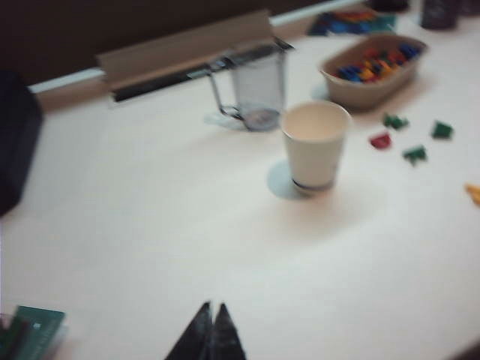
Input: What's the physical length of the paper cup @ <316, 127>? Round it. Reply in plain English.
Output: The object referred to as the paper cup @ <316, 127> is roughly 4in long.
Input: Before I do anything, I need to know how wide the paper cup @ <316, 127> is. Round it. Reply in plain English.
Output: To grasp the paper cup @ <316, 127>, the gripper must open about 2in.
Input: Is it the beige tray @ <357, 95> or the paper cup @ <316, 127> that's closer to the camera? Reply in plain English.
Output: Of the beige tray @ <357, 95> and the paper cup @ <316, 127>, the lower depth value goes to the paper cup.
Input: Tell me how far it is between the beige tray @ <357, 95> and the paper cup @ <316, 127>. Round it. Reply in plain English.
Output: As the crow flies, the beige tray @ <357, 95> to the paper cup @ <316, 127> is 5in.
